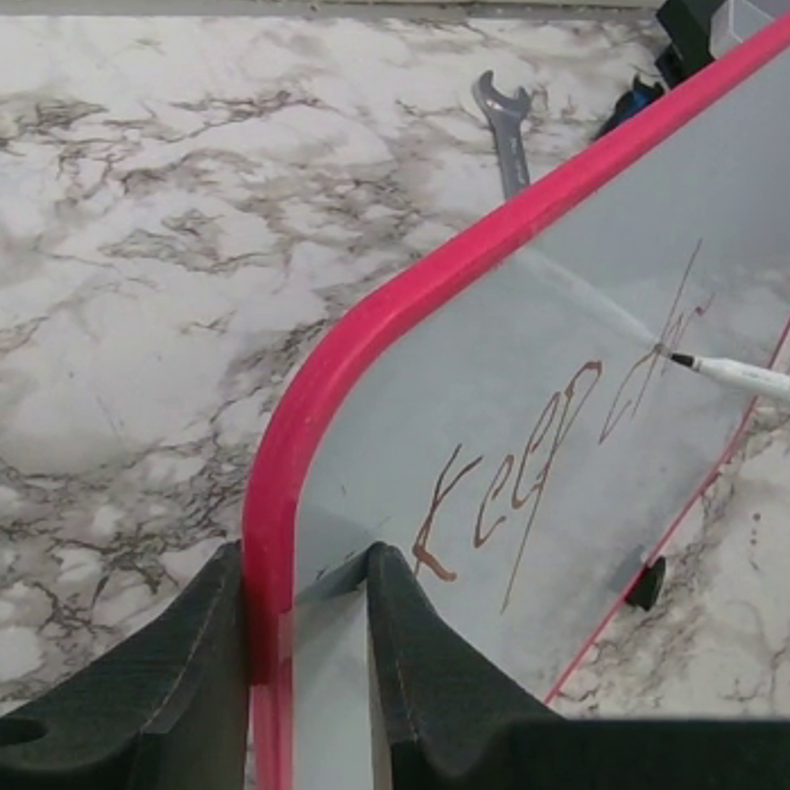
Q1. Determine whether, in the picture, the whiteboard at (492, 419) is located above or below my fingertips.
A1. above

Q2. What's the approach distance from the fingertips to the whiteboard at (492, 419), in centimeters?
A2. 3.2

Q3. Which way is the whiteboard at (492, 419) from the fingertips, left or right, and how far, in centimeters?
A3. right: 3.3

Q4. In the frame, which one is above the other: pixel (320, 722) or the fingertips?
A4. the fingertips

